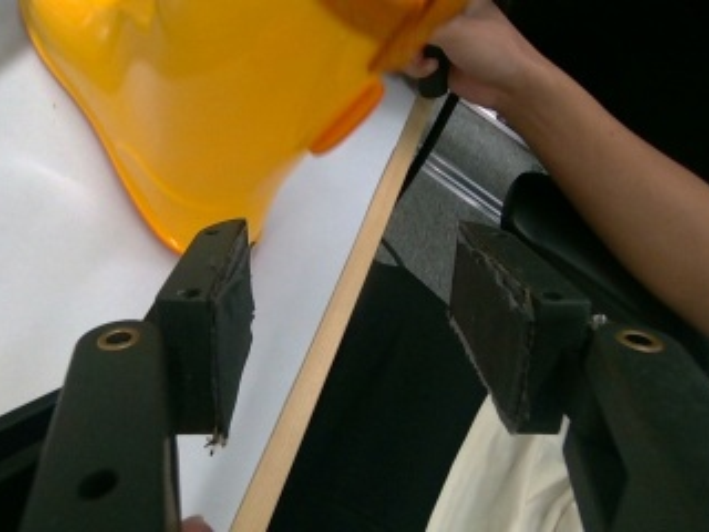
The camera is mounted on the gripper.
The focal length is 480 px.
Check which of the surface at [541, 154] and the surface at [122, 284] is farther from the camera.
The surface at [541, 154] sits farther back.
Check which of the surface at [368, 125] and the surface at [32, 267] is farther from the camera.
The surface at [368, 125] sits farther back.
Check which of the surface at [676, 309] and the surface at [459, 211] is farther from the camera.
The surface at [459, 211] sits farther back.
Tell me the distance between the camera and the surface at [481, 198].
That's 58 inches.
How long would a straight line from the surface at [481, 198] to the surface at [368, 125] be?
It comes to 46 inches.
